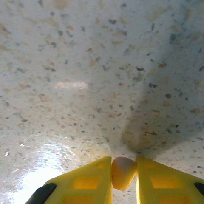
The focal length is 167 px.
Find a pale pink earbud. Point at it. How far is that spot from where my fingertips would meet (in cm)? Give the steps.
Where the fingertips would meet: pixel (124, 165), depth ≈ 9.3 cm
Pale pink earbud: pixel (123, 172), depth ≈ 8.3 cm
Ahead = object depth - fingertip depth = 8.3 - 9.3 = -1.0 cm
Right of the fingertips ≈ -0.1 cm
Down from the fingertips ≈ 0.0 cm
Total distance = √(ahead² + right² + down²) = √((-1.0)² + (-0.1)² + 0.0²) = 1.0 cm
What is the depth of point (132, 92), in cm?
6.6
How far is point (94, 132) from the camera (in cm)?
8.4
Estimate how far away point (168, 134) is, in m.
0.078
